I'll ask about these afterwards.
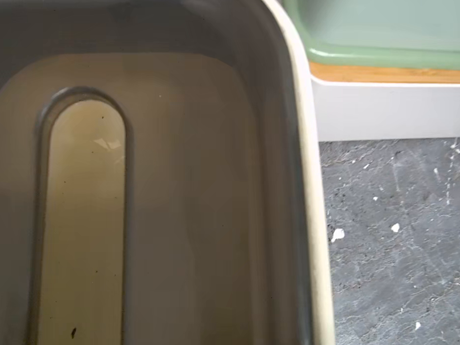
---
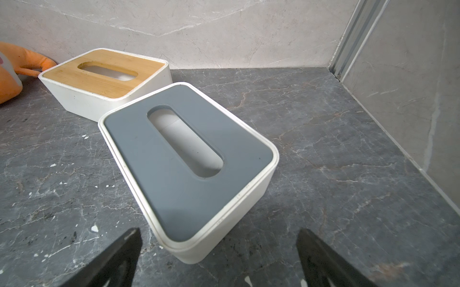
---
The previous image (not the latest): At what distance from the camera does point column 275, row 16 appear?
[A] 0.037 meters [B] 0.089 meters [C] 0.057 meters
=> B
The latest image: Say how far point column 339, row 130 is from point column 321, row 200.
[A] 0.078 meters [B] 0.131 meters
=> B
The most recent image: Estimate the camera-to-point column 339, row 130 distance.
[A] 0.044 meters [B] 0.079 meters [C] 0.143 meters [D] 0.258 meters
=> D
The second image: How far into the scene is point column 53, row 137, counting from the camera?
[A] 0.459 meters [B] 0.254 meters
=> B
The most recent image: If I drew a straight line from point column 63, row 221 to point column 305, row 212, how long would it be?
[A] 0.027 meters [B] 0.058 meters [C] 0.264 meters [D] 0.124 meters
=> C
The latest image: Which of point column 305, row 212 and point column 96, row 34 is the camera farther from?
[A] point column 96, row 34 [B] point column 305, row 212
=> A
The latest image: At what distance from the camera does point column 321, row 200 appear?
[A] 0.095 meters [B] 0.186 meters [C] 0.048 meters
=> B
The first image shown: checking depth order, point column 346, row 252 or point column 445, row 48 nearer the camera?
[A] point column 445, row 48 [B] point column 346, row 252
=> A
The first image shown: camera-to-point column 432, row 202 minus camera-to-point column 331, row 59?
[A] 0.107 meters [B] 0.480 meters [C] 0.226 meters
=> A
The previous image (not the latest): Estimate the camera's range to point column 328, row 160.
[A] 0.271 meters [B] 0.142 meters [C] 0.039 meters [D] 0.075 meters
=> A
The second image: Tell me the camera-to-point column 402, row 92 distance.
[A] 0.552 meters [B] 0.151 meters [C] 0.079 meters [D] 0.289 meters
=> D
